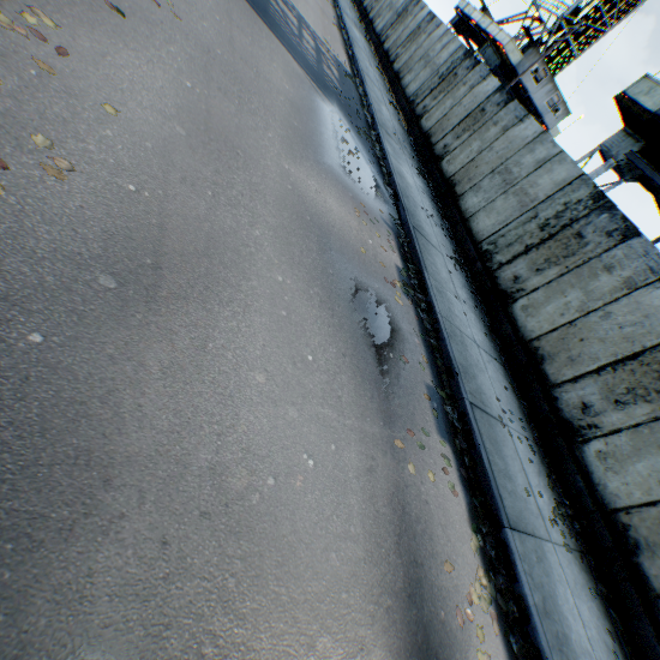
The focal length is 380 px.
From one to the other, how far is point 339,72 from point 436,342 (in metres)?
11.4

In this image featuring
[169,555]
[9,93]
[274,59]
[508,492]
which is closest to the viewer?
[169,555]

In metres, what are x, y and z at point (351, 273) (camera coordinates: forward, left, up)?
(5.89, -0.31, 0.86)

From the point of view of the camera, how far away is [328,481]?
131 inches

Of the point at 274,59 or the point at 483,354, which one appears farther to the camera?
the point at 274,59

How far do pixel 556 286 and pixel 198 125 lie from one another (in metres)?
8.27

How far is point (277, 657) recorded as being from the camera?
89.0 inches

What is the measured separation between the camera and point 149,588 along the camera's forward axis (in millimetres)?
1955

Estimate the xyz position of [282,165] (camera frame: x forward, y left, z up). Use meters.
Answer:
(6.08, 0.76, 2.58)

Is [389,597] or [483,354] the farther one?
[483,354]

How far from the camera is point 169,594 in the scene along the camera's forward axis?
201 cm

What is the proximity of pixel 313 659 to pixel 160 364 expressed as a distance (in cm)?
221

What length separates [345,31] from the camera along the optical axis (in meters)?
20.4

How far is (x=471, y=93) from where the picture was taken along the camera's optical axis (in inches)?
596

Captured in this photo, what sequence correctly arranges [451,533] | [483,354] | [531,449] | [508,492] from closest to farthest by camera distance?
[451,533] → [508,492] → [531,449] → [483,354]

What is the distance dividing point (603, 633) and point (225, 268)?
7062 mm

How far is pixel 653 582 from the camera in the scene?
592cm

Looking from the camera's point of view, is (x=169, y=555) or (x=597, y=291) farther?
(x=597, y=291)

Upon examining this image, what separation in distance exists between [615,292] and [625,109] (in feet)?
34.0

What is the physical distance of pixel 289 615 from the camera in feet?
8.04

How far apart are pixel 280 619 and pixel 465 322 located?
7088 millimetres

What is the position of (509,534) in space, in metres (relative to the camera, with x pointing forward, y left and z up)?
(4.88, -2.25, -2.58)

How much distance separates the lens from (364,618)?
287 centimetres
